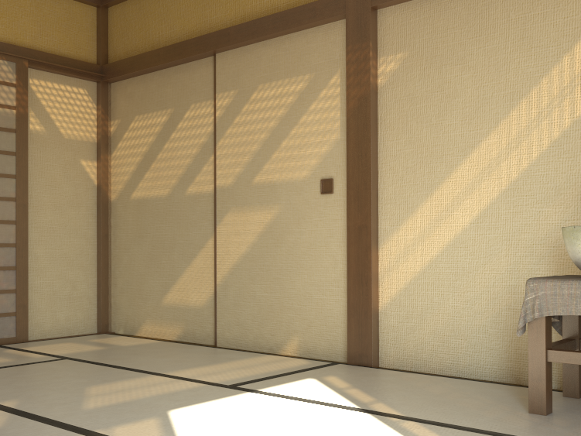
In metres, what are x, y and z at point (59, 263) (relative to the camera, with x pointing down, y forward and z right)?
(0.39, 5.81, -1.96)

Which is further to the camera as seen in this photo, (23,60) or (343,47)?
(23,60)

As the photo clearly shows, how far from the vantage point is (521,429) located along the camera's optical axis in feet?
8.88

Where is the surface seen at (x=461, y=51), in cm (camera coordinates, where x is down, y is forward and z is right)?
(-95, 397, 98)

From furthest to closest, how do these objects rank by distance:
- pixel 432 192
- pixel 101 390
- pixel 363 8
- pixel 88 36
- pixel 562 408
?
pixel 88 36 → pixel 363 8 → pixel 432 192 → pixel 101 390 → pixel 562 408

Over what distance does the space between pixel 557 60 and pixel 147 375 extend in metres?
2.83

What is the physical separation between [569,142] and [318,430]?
6.57ft

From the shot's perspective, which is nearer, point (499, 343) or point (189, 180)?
point (499, 343)

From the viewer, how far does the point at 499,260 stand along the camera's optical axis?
3.77 metres

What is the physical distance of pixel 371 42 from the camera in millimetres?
4290

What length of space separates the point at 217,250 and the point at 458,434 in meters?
2.90

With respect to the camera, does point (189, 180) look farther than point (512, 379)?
Yes

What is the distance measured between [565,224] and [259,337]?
7.50ft

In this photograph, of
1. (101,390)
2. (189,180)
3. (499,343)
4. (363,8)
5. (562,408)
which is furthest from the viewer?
(189,180)

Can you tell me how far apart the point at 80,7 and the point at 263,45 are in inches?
81.2

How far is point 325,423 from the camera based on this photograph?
2.82m

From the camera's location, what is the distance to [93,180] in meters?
6.10

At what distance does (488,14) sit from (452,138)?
27.6 inches

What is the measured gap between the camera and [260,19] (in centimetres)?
490

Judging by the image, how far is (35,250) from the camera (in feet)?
18.5

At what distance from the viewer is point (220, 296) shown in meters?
5.18

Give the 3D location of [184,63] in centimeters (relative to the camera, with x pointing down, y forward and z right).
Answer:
(-123, 556, -85)

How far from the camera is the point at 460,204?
12.9 ft
